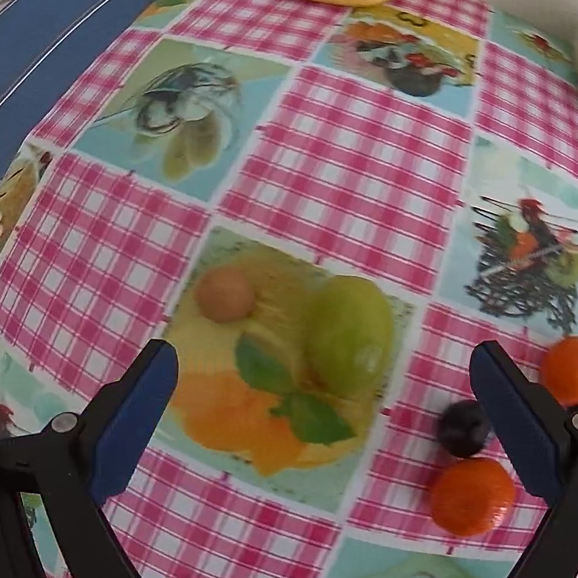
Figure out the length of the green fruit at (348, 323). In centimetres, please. roughly 5.3 cm
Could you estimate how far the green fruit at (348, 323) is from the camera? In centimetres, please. roughly 15.1 cm
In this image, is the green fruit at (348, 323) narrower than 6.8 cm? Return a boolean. true
